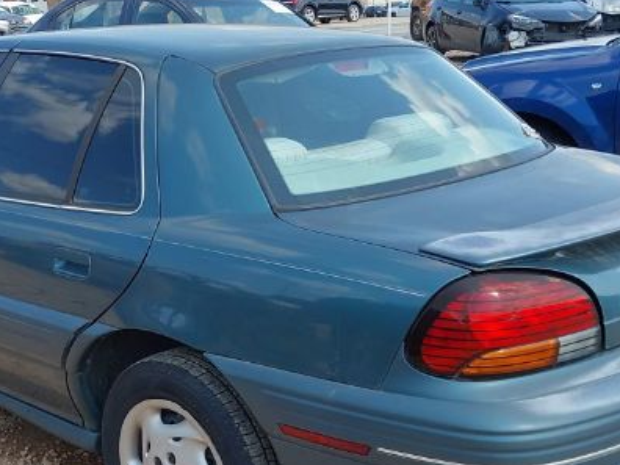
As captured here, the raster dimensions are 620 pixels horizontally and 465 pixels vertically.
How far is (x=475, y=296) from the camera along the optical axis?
2.55 m

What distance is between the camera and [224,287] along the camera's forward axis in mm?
2893

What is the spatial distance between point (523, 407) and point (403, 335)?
0.31m

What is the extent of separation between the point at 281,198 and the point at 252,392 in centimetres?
54

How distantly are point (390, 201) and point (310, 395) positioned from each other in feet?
2.12

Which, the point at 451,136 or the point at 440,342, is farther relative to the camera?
the point at 451,136

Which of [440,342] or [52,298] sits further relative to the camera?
[52,298]

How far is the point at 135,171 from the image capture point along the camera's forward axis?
3259 millimetres

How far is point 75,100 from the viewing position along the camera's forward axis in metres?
3.55

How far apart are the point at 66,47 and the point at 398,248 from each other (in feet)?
5.19

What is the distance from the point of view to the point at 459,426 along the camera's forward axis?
2.50 meters

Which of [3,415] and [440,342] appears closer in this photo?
[440,342]

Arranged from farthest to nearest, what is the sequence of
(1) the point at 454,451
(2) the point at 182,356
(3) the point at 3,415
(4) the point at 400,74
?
(3) the point at 3,415 → (4) the point at 400,74 → (2) the point at 182,356 → (1) the point at 454,451

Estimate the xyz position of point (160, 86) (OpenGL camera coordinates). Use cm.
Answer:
(-45, 43, -330)

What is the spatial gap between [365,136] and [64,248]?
97 centimetres

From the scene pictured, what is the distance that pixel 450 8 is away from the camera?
18.1 meters

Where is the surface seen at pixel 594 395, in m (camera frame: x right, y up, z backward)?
(0.65, -0.38, -2.60)

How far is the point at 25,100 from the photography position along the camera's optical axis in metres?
3.72

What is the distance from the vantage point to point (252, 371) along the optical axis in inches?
111

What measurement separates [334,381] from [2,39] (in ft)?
6.80

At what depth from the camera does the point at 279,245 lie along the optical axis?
285 centimetres

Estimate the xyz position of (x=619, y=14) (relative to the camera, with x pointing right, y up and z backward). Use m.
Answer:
(4.72, 3.31, -17.88)

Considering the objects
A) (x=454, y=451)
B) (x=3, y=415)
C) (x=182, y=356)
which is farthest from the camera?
(x=3, y=415)
